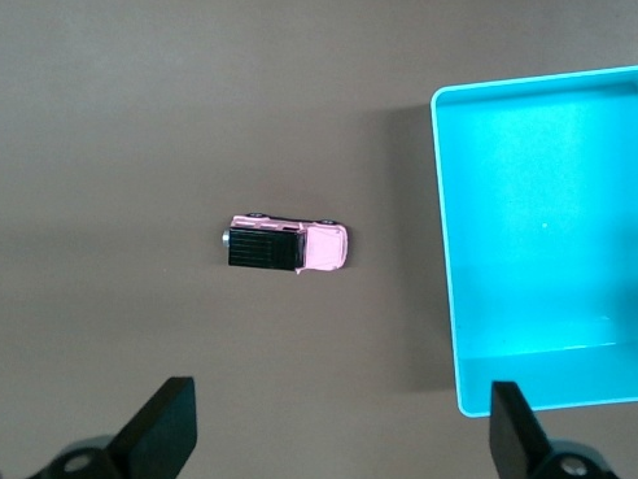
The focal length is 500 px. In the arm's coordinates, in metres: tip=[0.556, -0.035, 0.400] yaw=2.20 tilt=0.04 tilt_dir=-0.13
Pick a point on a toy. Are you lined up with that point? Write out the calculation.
Toy: pixel (261, 240)
Going straight down, the gripper lands at: (378, 208)
Gap right in the image ≈ -0.120 m
Gap up in the image ≈ -0.027 m
Image right, in the arm's axes = (cos(yaw), sin(yaw)) = (cos(2.20), sin(2.20)) = (-0.589, 0.808)
Image up, in the arm's axes = (-sin(yaw), cos(yaw)) = (-0.808, -0.589)
Move = gap right * image right + gap up * image up = -0.120 * (-0.589, 0.808) + (-0.027) * (-0.808, -0.589) = (0.092, -0.081) m
Target = tip + move = (0.556, -0.035) + (0.092, -0.081) = (0.648, -0.116) m
Length of the move = sqrt(0.092^2 + (-0.081)^2) = 0.123 m
Lined up (within 0.02 m)? 0.123 >= 0.02, so no
